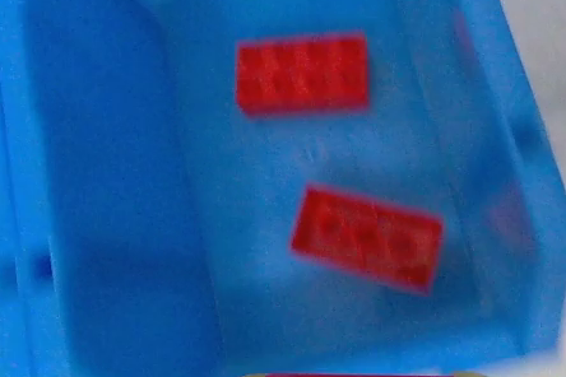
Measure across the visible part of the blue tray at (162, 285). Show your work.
Physical span ≈ 15.5 cm
Edges: (9, 173), (552, 157)
Span in pixels = √((552 - 9)² + (173 - 157)²) = 543 px
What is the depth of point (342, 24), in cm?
26.0
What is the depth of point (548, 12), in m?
0.255
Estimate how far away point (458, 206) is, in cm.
23.5
